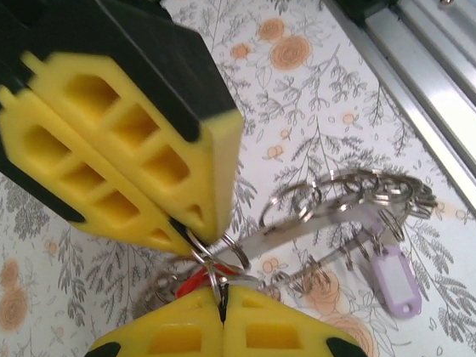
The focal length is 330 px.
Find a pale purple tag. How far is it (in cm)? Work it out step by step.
Position in the image: (390, 266)
Edge pixels: (380, 288), (412, 275)
Size in pixels = sqrt((412 - 380)^2 + (288 - 275)^2) = 35 px
Actual size: about 2.2 cm
Distance = focal length * actual size / size in pixels = 330 * 2.2 / 35 = 20.7 cm
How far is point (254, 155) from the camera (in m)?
0.303
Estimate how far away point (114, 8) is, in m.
0.066
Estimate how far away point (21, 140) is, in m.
0.079
